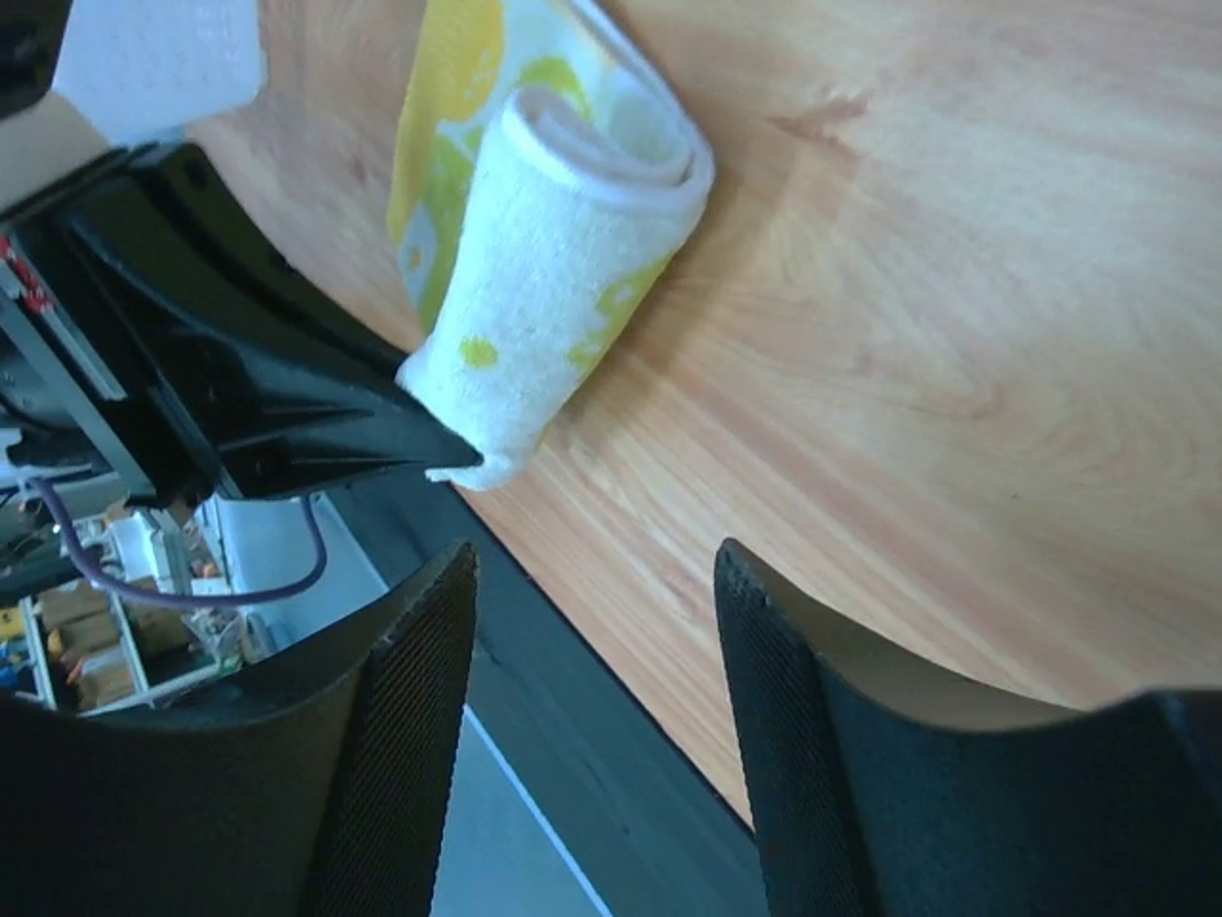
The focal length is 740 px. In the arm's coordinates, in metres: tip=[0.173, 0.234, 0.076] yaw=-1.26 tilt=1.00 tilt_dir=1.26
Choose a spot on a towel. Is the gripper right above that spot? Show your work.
Towel: at (554, 180)
Spot straight below the gripper: (801, 479)
Error right in the picture ≈ -0.037 m
Error up in the picture ≈ 0.071 m
Picture right, in the arm's axes = (cos(yaw), sin(yaw)) = (cos(-1.26), sin(-1.26)) = (0.306, -0.952)
Picture up, in the arm's axes = (-sin(yaw), cos(yaw)) = (0.952, 0.306)
Move = error right × picture right + error up × picture up = -0.037 × (0.306, -0.952) + 0.071 × (0.952, 0.306) = (0.056, 0.057) m
New position = tip + move = (0.173, 0.234) + (0.056, 0.057) = (0.229, 0.291) m
Distance to move = √(0.056² + 0.057²) = 0.080 m
Lined up (within 0.02 m)? 0.080 ≥ 0.02, so no
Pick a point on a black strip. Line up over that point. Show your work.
Black strip: at (655, 839)
Spot straight below the gripper: (801, 479)
Error right in the picture ≈ -0.050 m
Error up in the picture ≈ -0.165 m
Picture right, in the arm's axes = (cos(yaw), sin(yaw)) = (cos(-1.26), sin(-1.26)) = (0.306, -0.952)
Picture up, in the arm's axes = (-sin(yaw), cos(yaw)) = (0.952, 0.306)
Move = error right × picture right + error up × picture up = -0.050 × (0.306, -0.952) + (-0.165) × (0.952, 0.306) = (-0.172, -0.003) m
New position = tip + move = (0.173, 0.234) + (-0.172, -0.003) = (0.001, 0.231) m
Distance to move = √((-0.172)² + (-0.003)²) = 0.172 m
Lined up before the move (within 0.02 m)? 0.172 ≥ 0.02, so no
